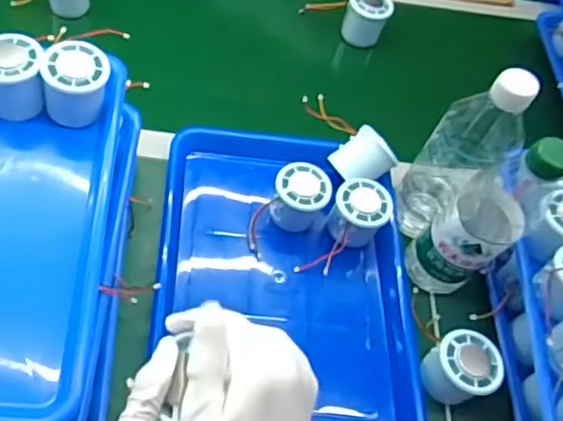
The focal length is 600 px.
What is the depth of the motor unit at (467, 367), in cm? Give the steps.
Endpoints: (420, 367), (503, 367)
Real span ≈ 7.7 cm
Span in pixels = 503 - 420 = 83 px
Distance = focal length · real span / span in pixels = 600 · 7.7 / 83 = 55.7 cm
